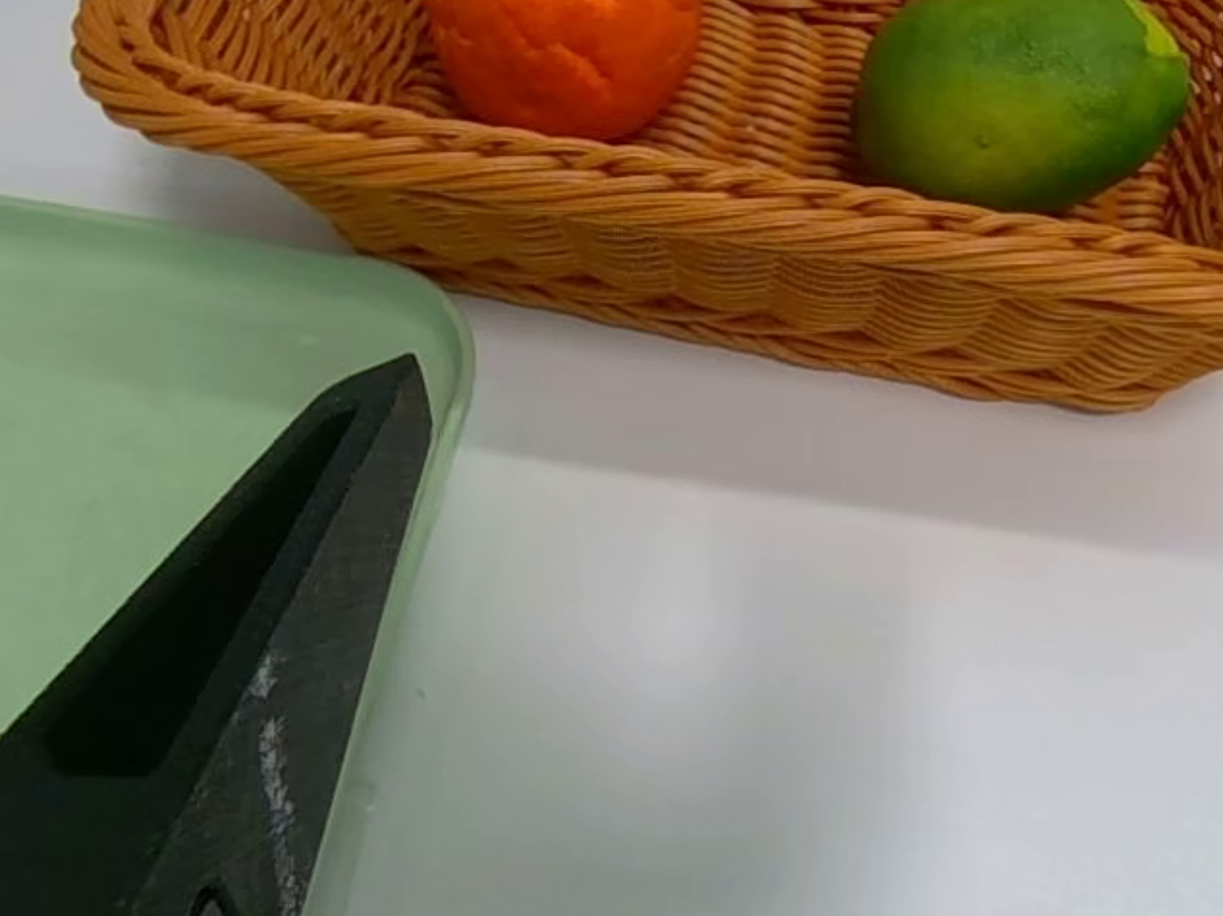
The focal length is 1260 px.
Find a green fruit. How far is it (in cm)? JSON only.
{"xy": [1021, 83], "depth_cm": 30.7}
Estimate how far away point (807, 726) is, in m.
0.286
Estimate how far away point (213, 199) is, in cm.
35.2
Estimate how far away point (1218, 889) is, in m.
0.277
